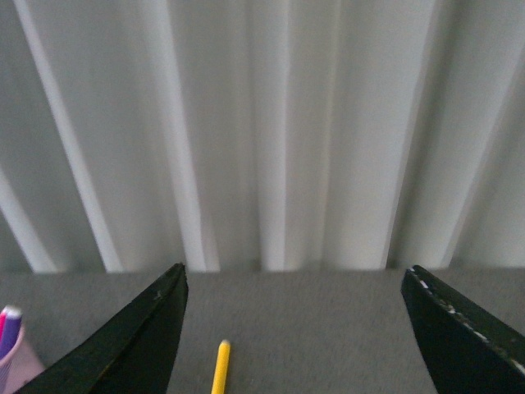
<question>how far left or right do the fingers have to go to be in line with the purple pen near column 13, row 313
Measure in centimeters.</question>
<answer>29.9 centimetres left</answer>
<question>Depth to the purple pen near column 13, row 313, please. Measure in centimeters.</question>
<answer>About 37.8 centimetres</answer>
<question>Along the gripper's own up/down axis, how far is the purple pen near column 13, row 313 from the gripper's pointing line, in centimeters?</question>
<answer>23.4 centimetres down</answer>
